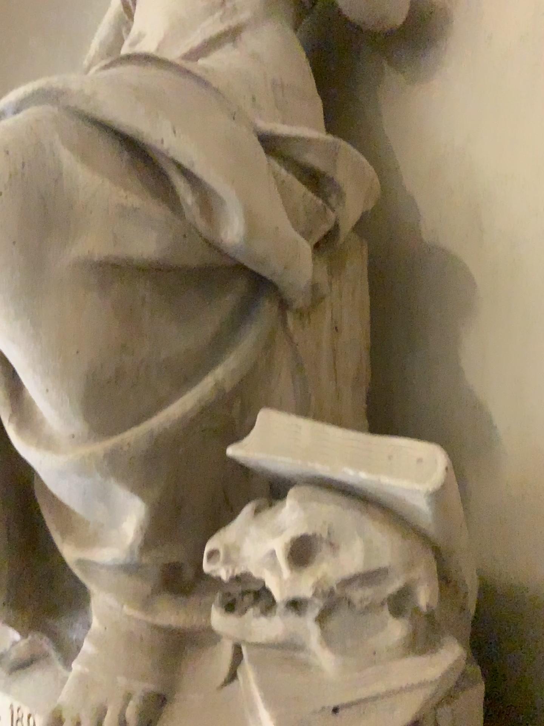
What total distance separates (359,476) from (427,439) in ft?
2.81

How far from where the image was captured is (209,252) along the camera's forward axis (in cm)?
122

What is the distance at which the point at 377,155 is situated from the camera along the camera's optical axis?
79.4 inches

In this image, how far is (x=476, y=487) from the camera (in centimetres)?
159

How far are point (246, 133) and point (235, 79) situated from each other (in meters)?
0.22

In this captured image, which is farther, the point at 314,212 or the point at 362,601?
the point at 314,212

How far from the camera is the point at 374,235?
2.01m

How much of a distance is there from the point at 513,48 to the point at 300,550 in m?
1.39

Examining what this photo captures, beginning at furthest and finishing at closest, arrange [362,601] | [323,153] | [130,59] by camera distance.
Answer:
[130,59] → [323,153] → [362,601]

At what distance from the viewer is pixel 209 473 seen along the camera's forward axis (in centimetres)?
129

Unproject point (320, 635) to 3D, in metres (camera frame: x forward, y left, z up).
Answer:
(1.00, -0.08, -0.45)

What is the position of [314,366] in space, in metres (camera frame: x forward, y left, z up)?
(1.50, -0.10, -0.01)

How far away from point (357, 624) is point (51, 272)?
778mm

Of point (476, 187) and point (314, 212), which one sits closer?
point (314, 212)

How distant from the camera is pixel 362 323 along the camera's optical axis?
1.66 metres

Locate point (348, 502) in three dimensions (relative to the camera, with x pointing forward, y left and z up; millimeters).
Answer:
(1024, -127, -238)

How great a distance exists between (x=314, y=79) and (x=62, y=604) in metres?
1.94

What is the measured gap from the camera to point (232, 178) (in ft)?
3.77

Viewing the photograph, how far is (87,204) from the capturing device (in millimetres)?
1056

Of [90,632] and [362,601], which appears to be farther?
[90,632]

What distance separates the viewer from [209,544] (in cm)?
112

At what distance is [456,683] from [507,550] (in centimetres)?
41

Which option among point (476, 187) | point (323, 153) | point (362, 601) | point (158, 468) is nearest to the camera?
point (362, 601)
